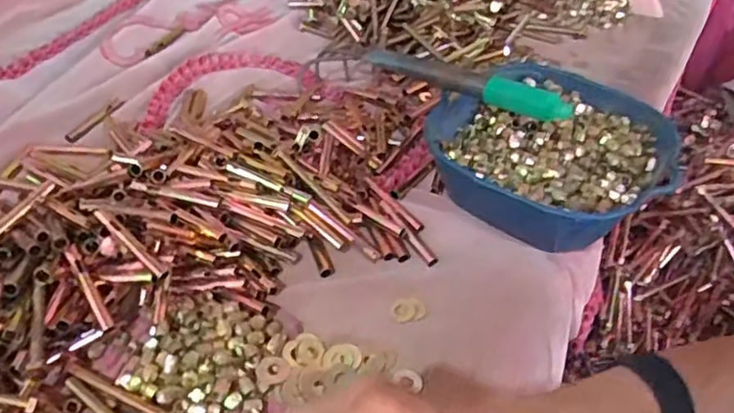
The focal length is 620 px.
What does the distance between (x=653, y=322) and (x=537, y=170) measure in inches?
21.09

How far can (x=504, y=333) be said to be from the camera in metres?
0.548

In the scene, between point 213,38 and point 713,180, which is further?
point 713,180

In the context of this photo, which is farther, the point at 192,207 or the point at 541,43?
the point at 541,43

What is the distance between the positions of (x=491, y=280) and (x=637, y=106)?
0.256 metres

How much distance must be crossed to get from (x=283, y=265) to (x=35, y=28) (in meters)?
0.552

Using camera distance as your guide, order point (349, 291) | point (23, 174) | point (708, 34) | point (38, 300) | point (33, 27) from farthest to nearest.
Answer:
point (708, 34) → point (33, 27) → point (23, 174) → point (349, 291) → point (38, 300)

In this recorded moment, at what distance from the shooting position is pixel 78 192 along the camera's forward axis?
582 millimetres

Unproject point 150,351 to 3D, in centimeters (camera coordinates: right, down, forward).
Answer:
(-17.4, 11.6, 50.1)

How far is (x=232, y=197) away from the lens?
575mm

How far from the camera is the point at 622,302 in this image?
101.9 cm

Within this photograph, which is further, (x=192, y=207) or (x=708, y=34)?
(x=708, y=34)

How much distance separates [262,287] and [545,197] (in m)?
0.274

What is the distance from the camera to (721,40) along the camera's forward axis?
4.482 ft

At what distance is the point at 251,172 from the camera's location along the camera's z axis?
587 millimetres

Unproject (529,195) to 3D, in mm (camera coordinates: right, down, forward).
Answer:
(152, -10, 583)

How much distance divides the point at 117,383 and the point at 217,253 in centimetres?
13.3

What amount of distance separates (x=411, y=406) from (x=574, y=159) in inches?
15.40

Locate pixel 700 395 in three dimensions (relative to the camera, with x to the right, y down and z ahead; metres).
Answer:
(0.195, 0.110, 0.364)

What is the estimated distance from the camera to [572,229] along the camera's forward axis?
0.556 meters

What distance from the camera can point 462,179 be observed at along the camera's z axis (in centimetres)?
58.2

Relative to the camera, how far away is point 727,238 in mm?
988

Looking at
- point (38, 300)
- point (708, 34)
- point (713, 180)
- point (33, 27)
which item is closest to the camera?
point (38, 300)
